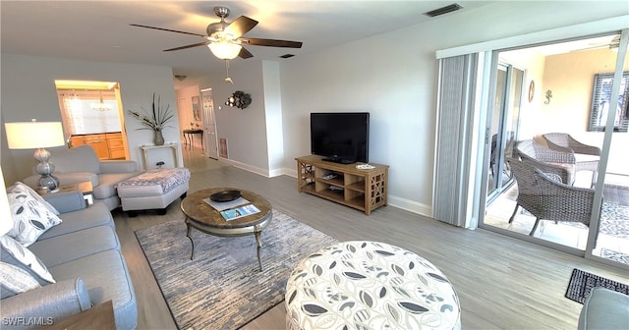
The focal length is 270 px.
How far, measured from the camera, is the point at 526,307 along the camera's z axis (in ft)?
6.31

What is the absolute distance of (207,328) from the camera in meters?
1.81

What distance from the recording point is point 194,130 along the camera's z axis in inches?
362

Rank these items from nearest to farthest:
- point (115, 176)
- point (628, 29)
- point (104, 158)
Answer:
point (628, 29) → point (115, 176) → point (104, 158)

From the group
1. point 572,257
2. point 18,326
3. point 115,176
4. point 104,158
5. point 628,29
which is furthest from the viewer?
point 104,158

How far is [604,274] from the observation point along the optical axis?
2238 millimetres

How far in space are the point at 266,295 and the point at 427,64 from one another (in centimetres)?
300

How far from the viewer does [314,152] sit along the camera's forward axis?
455 cm

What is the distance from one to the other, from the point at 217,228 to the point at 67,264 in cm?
94

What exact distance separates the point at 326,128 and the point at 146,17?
8.50ft

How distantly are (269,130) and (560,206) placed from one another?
4560 millimetres

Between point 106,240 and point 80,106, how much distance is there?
732cm

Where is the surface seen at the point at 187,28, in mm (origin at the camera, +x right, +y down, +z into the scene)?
(-1459, -1561, 3145)

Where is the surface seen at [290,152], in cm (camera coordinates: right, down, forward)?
(-50, -26, 571)

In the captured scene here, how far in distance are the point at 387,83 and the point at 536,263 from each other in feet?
8.25

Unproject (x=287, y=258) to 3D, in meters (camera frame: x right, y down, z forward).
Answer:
(-0.26, 0.89, 2.60)

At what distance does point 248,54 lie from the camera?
288 cm

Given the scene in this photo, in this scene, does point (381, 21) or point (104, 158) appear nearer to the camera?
point (381, 21)

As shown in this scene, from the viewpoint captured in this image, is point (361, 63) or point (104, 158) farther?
point (104, 158)

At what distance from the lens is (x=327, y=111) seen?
464 centimetres

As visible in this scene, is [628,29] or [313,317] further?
[628,29]

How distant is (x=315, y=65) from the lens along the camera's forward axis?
15.5 ft

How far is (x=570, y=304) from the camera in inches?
76.1
